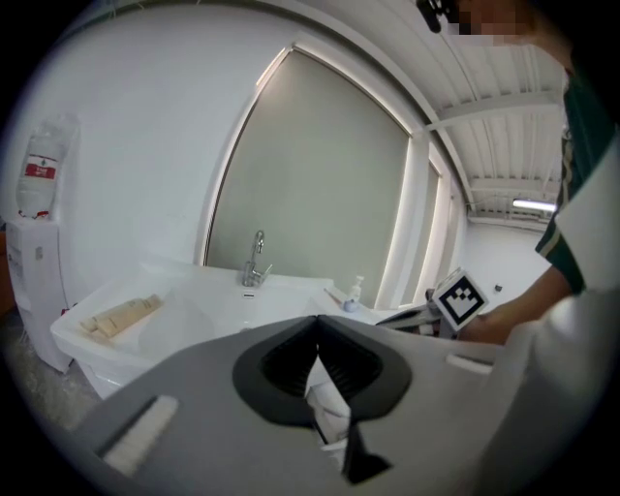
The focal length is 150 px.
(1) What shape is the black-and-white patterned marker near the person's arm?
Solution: The marker is square.
(2) What's the camera-distance offset of the point at (255, 118) beyond the point at (312, 326) in inches? Answer in a sentence.
Solution: Along the optical axis, the point at (255, 118) lies beyond the point at (312, 326) by 22.6 inches.
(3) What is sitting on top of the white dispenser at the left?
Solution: A large plastic-wrapped water bottle.
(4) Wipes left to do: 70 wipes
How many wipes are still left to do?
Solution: There are 70 wipes left to do.
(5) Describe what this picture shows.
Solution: A gripper's-eye view shows a white sink with a metal faucet in front of a frosted window, with a bottled water dispenser on the left and a person's arm on the right.
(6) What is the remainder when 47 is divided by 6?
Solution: The remainder is 5.
